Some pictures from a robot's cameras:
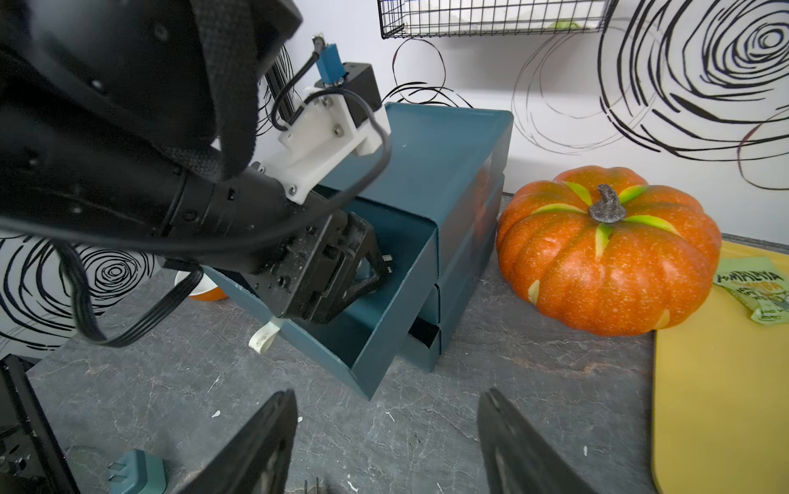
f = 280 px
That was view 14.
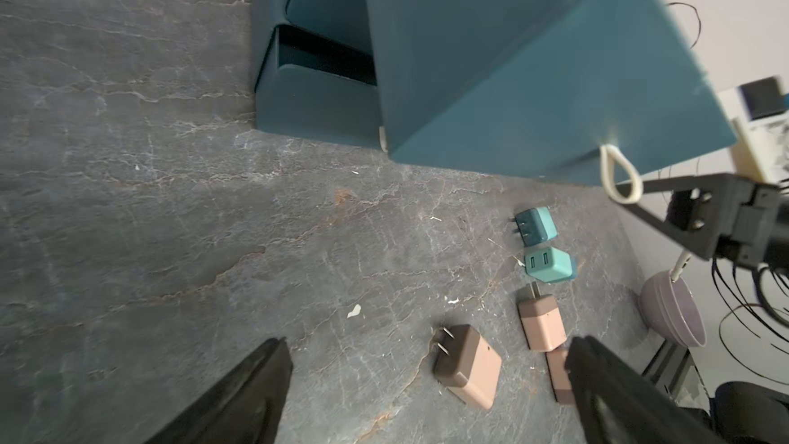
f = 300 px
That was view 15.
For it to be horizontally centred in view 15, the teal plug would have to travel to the left.
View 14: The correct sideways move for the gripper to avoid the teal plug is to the right.
